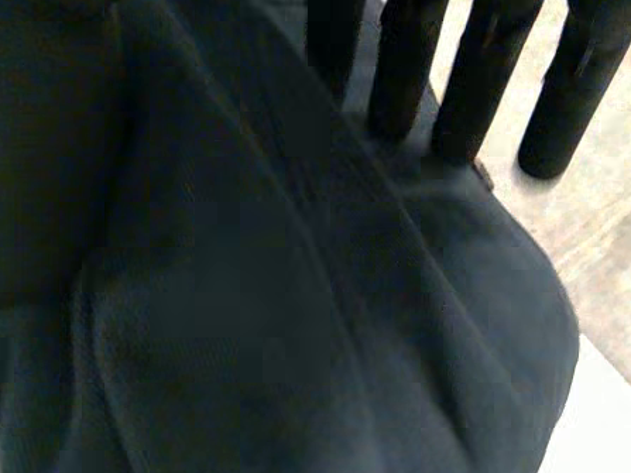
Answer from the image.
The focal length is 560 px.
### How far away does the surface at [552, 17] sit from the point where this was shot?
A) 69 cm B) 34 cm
A

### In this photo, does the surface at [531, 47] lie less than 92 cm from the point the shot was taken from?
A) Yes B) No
A

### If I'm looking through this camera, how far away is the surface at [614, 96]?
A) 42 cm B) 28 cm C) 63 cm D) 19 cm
C

